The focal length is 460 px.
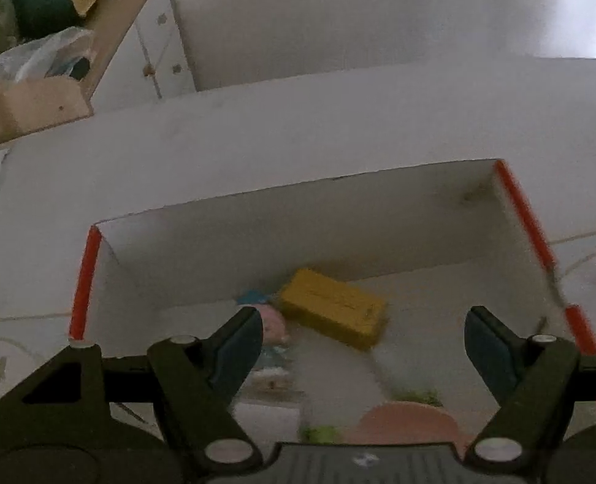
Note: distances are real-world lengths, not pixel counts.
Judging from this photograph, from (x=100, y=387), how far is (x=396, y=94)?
48.9 cm

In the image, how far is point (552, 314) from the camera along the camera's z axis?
0.220 m

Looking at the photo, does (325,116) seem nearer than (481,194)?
No

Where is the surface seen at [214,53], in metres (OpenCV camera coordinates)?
(-0.237, -0.499, 1.152)

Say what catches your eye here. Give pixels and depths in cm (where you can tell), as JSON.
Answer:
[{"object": "wooden cabinet", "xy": [137, 43], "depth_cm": 77.0}, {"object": "small doll", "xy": [271, 325]}, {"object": "yellow box", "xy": [333, 308], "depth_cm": 31.0}, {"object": "pink shell-shaped case", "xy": [406, 423], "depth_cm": 25.9}]

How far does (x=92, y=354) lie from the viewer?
10.0 centimetres

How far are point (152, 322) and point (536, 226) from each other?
0.950 ft

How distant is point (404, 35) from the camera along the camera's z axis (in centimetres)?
114.0

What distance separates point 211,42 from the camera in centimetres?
112.9

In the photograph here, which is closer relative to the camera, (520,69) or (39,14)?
(520,69)

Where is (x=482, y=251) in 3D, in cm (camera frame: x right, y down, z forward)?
(14.3, 0.9, 34.0)

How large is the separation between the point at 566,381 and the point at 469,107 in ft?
1.494

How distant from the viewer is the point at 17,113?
563 mm

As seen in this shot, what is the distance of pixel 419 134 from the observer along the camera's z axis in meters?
0.456

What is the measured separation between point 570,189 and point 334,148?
24.0 cm

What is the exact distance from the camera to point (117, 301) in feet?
0.991

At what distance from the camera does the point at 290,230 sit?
30.9cm

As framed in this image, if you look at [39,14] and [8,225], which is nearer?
[8,225]
